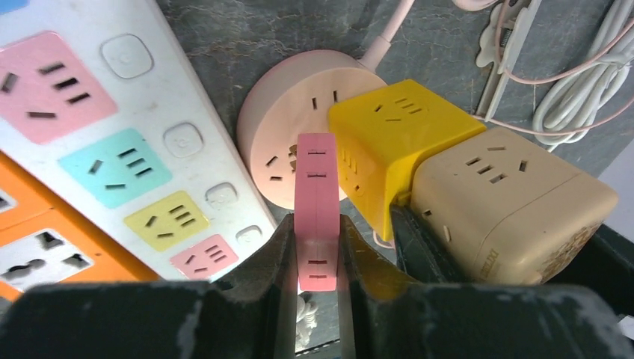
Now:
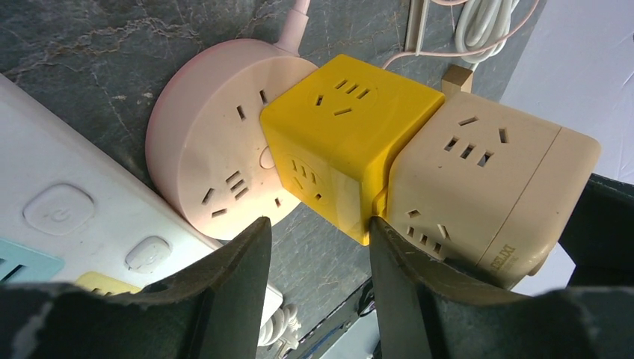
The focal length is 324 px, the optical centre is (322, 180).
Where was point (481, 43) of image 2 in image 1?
[558, 127]
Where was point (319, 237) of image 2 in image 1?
hidden
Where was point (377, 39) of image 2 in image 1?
[449, 97]
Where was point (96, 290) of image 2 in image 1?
[182, 207]
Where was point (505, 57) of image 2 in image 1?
[594, 151]
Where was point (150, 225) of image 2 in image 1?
[230, 174]
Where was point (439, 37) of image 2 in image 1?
[516, 112]
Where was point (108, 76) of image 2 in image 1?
[237, 70]
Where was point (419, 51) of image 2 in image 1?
[489, 119]
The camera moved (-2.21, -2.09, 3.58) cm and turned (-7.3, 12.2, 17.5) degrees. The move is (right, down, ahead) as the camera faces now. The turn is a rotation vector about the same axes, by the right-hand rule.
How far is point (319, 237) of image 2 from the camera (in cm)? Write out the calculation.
Same point in image 1: hidden, so can't triangulate
Depth by eye ≈ 32.1 cm
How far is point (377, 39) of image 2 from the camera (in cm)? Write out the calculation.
Same point in image 1: (449, 97)
Lens distortion: small
With the camera's turn undone = (449, 97) rotated by (7.3, -12.2, -17.5) degrees = (343, 33)
Parallax in x = 343 - 377 = -34 px
Pixels from centre = 343 - 322 = 21 px
Depth = (focal length × move right - pixels from centre × move ahead) / parallax = (324 × (-2.21) - 21 × 3.58) / (-34) = (-716.04 - 75.18) / (-34) = -791.22 / (-34) = 23.3 cm
